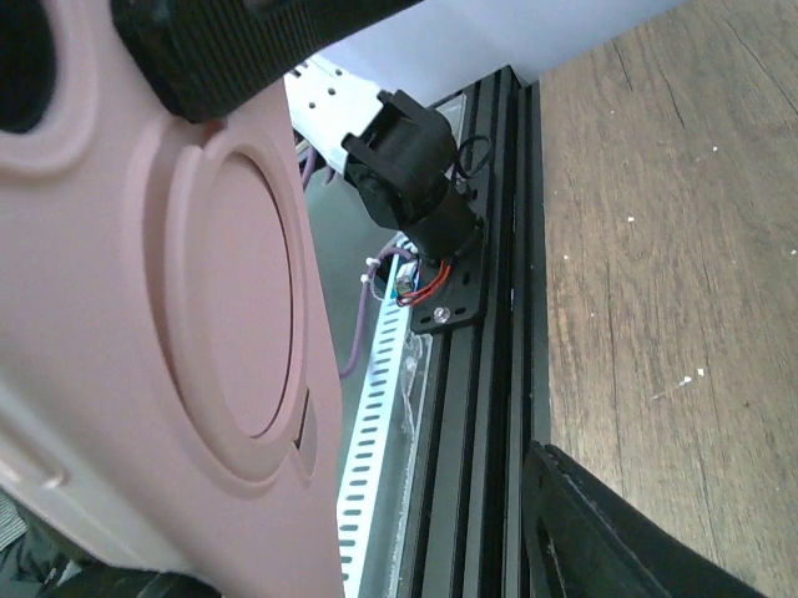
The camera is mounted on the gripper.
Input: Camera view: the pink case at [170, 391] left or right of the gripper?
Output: Left
